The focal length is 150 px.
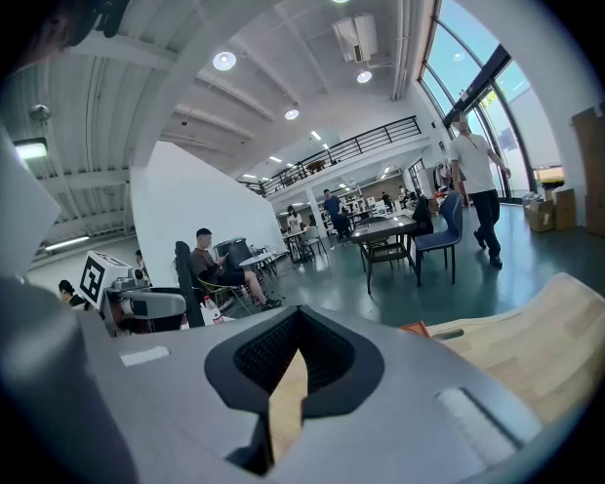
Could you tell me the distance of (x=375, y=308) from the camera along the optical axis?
3.965 ft

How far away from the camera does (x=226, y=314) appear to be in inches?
81.46

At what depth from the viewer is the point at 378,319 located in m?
1.073

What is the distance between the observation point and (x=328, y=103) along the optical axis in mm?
4622

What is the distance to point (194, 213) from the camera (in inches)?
96.78

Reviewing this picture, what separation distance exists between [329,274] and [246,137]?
7165 mm

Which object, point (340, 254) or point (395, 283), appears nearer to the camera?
point (395, 283)

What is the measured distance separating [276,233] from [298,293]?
316.2 cm

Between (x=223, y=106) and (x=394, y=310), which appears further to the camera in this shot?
(x=223, y=106)

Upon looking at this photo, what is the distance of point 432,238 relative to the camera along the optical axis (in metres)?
1.153

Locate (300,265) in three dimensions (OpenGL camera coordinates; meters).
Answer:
(-0.057, -0.554, -3.399)

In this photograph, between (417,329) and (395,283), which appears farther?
(395,283)

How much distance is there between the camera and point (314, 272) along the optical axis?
2.669m

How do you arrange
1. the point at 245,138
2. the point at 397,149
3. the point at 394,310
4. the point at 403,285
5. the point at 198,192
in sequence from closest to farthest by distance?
the point at 394,310
the point at 403,285
the point at 198,192
the point at 397,149
the point at 245,138

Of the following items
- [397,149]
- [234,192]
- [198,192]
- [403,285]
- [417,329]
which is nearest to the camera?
[417,329]

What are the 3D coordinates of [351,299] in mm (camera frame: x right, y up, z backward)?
(525, -614, -1495)

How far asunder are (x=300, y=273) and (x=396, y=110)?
22.334 ft

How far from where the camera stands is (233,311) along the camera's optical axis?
211.1cm

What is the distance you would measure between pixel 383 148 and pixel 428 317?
5682 millimetres

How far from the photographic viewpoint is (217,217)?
2944 millimetres

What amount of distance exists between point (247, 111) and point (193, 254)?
616.9 centimetres

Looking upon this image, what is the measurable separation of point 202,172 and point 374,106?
647.3 centimetres

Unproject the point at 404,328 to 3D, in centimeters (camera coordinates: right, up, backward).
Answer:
(33.0, -28.4, -39.0)
